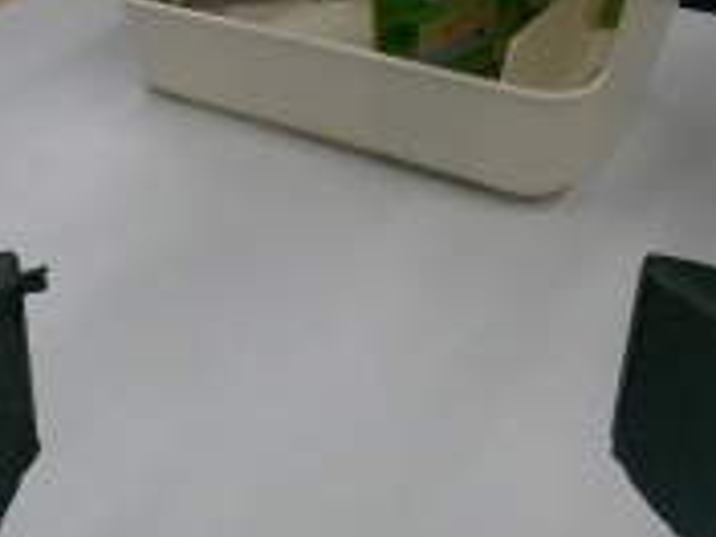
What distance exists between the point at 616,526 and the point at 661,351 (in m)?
0.16

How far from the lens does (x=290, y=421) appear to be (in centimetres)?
27.1

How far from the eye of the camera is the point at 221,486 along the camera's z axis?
0.818 ft

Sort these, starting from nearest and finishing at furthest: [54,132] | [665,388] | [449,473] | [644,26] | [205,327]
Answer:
[665,388], [449,473], [205,327], [644,26], [54,132]

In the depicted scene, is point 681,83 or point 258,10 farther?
point 681,83

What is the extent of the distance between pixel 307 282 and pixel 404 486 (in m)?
0.10

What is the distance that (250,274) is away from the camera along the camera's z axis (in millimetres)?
326

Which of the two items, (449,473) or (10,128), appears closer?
(449,473)

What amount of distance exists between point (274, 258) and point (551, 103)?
11.4 cm

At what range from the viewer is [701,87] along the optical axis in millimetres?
451

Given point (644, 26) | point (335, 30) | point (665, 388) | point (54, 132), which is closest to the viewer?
point (665, 388)

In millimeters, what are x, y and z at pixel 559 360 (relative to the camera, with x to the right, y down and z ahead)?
(66, 31, 298)

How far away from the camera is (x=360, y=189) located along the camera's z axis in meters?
0.37

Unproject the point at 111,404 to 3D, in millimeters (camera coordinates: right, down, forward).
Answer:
(-78, 43, 272)

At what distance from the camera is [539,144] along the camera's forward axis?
1.130 feet

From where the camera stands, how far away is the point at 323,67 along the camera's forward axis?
367 millimetres

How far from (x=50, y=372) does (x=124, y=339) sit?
27 mm

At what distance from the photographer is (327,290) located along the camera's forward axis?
0.32m

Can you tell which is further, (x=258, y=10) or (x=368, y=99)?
(x=258, y=10)

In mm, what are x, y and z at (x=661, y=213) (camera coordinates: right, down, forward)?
(119, -21, 367)

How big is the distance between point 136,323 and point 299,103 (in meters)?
0.13

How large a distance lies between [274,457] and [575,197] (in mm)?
181

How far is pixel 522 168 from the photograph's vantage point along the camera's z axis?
354mm
